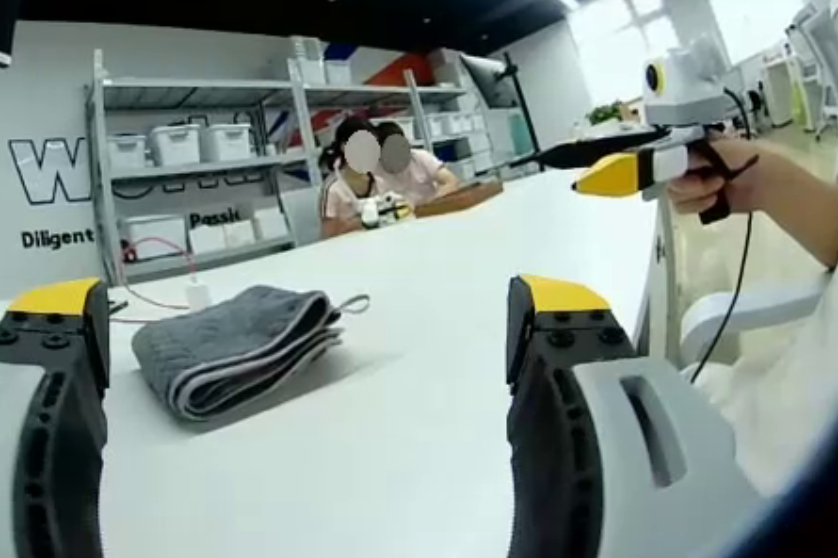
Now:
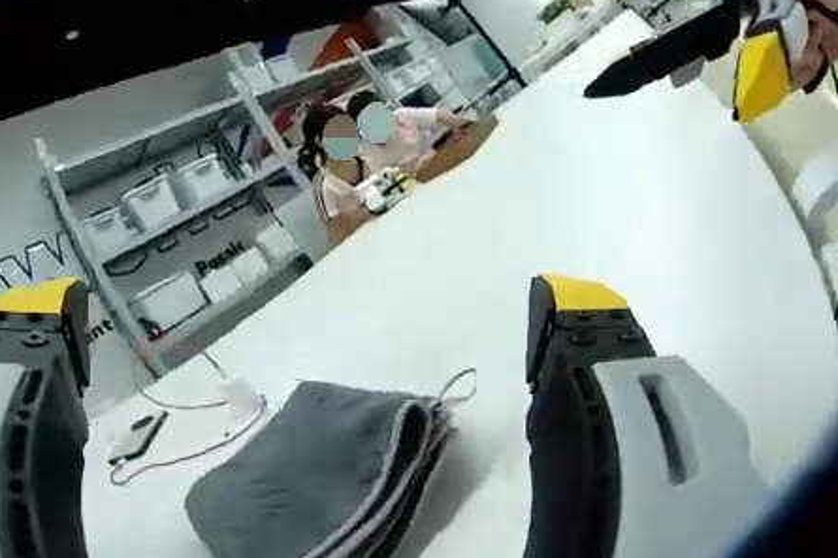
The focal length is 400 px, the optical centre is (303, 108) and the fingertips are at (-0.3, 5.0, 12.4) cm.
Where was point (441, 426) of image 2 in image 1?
[334, 320]
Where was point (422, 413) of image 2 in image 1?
[325, 304]
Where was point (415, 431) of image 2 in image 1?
[317, 314]
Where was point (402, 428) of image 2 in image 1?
[308, 308]
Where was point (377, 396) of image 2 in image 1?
[301, 294]
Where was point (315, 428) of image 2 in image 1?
[254, 305]
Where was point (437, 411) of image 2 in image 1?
[336, 312]
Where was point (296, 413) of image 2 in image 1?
[244, 298]
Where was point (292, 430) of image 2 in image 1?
[238, 305]
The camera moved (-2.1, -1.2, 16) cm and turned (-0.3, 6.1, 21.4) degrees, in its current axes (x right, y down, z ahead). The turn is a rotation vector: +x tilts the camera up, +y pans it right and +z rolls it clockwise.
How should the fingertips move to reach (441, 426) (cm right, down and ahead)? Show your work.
Same point in image 1: (334, 320)
Lens distortion: too large to triangulate
Depth ~ 17.9 cm
Right of the camera ~ 8.7 cm
Down from the camera ~ 19.9 cm
Offset = (right, down, depth) - fingertips = (8.7, 19.9, 17.9) - (-0.3, 5.0, 12.4) = (9.0, 14.9, 5.5) cm
Is that point where the fingertips would close? no
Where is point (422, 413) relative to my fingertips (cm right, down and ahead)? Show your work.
Same point in image 1: (325, 304)
Lens distortion: too large to triangulate
Depth ~ 17.3 cm
Right of the camera ~ 6.9 cm
Down from the camera ~ 17.6 cm
Offset = (right, down, depth) - fingertips = (6.9, 17.6, 17.3) - (-0.3, 5.0, 12.4) = (7.2, 12.6, 4.9) cm
Is that point where the fingertips would close? no
